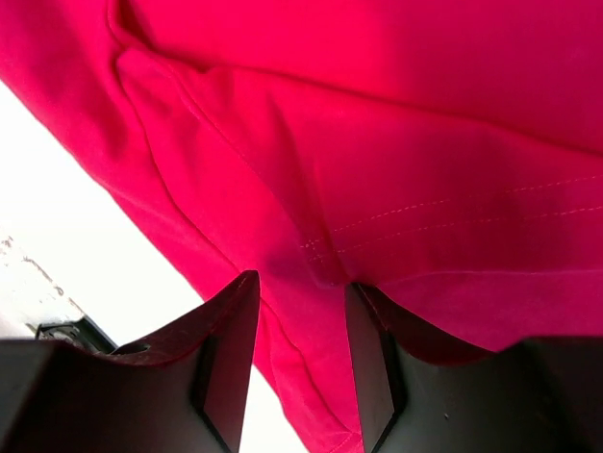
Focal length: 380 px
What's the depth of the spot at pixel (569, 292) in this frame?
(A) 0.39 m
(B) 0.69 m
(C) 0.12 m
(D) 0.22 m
(C)
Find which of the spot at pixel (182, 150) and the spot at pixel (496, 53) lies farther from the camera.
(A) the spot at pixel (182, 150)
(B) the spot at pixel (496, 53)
(A)
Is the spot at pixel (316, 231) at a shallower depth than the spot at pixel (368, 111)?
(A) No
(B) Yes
(A)
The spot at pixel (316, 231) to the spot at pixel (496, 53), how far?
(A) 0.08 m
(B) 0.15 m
(A)
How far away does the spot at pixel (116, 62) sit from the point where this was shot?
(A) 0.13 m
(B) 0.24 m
(A)
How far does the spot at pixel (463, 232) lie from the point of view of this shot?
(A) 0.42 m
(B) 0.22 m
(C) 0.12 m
(C)
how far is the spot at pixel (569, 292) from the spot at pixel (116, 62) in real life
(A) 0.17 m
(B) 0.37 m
(A)
